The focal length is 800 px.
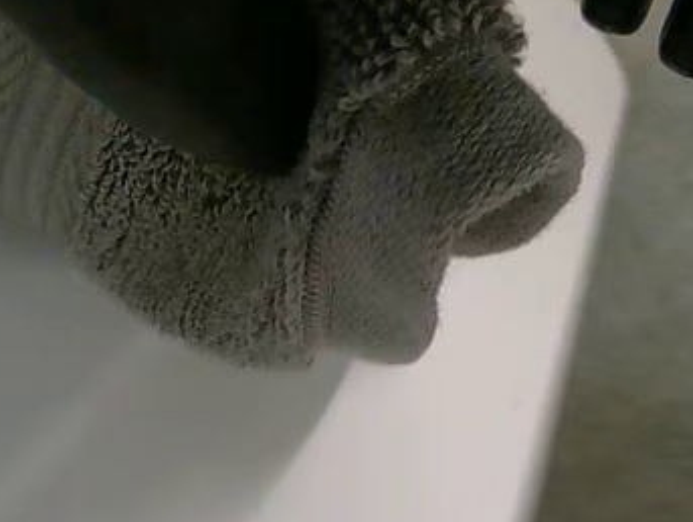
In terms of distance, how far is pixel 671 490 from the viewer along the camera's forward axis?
85.5 centimetres

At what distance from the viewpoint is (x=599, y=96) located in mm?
550

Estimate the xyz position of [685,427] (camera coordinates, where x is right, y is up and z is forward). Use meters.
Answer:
(0.347, -0.170, 0.801)

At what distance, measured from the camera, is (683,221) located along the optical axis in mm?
680

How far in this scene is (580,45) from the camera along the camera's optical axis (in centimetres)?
57.0

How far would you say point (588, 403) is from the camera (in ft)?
2.744

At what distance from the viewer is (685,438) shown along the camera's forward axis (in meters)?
0.810

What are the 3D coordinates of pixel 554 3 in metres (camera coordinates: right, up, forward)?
(0.153, 0.189, 0.573)

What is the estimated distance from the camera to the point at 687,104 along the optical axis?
2.047 ft

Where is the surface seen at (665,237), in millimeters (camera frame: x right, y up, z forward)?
(284, 21, 695)

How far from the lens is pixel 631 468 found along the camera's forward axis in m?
0.863

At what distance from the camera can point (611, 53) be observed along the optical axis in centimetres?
61.9
